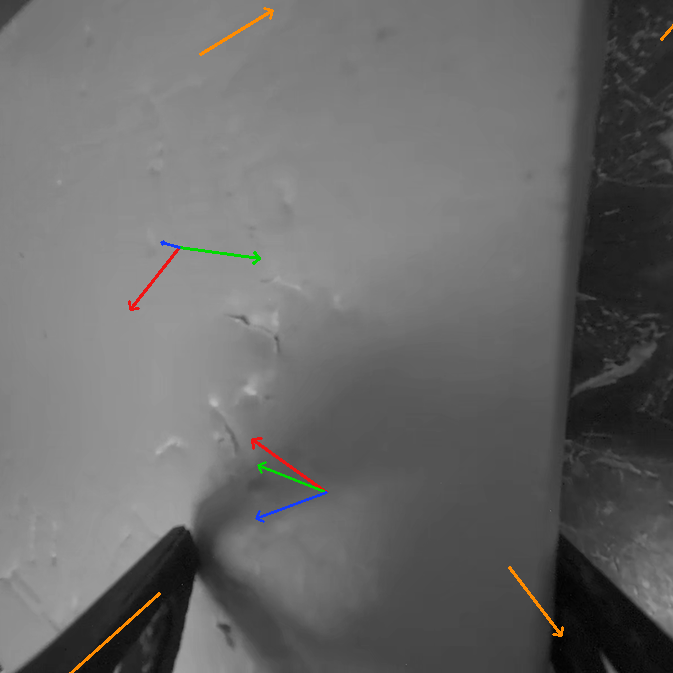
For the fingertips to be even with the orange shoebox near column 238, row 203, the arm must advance 28 mm.
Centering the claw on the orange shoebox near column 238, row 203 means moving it 29 mm left and 73 mm up.
